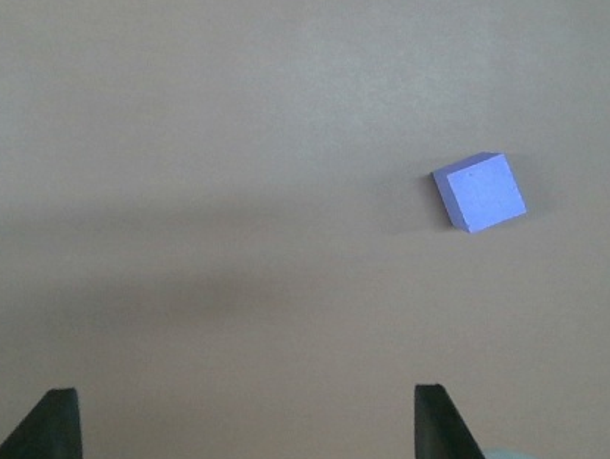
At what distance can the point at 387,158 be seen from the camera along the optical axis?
593 mm

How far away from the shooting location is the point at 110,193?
0.595 meters

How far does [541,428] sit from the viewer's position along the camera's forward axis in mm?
643

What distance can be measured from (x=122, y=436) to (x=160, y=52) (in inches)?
16.52

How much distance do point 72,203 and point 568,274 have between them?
532mm

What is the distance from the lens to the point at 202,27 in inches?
22.37

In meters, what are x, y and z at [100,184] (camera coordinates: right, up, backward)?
(-0.216, 0.048, -0.593)

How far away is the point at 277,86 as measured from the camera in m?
0.579

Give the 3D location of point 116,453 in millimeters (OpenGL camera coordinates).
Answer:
(-209, -248, -642)

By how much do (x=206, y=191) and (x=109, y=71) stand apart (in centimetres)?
16.1

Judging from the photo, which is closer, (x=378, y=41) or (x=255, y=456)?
(x=378, y=41)

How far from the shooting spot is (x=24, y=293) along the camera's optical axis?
61.1cm

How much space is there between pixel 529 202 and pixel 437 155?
110 millimetres

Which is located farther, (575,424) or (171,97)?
(575,424)

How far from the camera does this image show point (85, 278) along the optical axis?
0.609 m

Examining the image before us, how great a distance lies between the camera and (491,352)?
24.74 inches

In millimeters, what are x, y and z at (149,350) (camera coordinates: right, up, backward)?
(-169, -131, -623)

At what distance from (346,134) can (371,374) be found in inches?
10.22

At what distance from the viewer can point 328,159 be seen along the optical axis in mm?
593

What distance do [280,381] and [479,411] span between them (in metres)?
0.220

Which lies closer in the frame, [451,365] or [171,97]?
[171,97]
